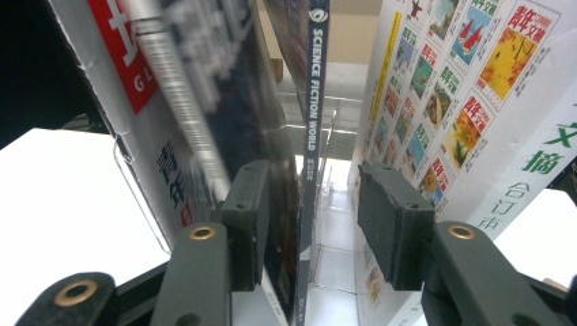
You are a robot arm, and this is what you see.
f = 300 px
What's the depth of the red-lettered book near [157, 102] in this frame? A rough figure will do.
The camera sees the red-lettered book near [157, 102] at a depth of 126 mm.
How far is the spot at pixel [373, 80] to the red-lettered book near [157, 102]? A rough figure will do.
The Euclidean distance from the spot at pixel [373, 80] to the red-lettered book near [157, 102] measures 194 mm.
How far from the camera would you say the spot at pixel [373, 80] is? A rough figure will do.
The spot at pixel [373, 80] sits 260 mm from the camera.
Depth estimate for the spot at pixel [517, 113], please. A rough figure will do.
From the viewpoint of this photo, the spot at pixel [517, 113] is 100 mm away.
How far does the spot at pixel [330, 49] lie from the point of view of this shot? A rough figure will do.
Relative to the camera, the spot at pixel [330, 49] sits at a depth of 1365 mm.
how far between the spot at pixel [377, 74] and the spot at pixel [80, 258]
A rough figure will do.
The distance separating the spot at pixel [377, 74] and the spot at pixel [80, 258] is roughly 350 mm.
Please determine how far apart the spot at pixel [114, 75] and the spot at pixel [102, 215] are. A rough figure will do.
Between the spot at pixel [114, 75] and the spot at pixel [102, 215], the distance is 317 mm.
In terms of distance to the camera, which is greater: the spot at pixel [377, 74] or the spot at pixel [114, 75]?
Looking at the spot at pixel [377, 74] and the spot at pixel [114, 75], the one further back is the spot at pixel [377, 74].
